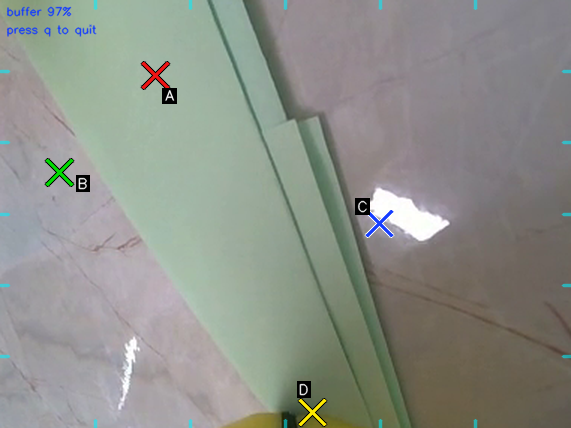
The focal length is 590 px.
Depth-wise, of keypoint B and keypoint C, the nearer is keypoint C.
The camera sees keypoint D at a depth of 9.0 cm.
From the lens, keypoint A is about 8.8 cm away.
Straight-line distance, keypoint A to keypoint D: 5.6 cm.
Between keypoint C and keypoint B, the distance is 7.2 cm.
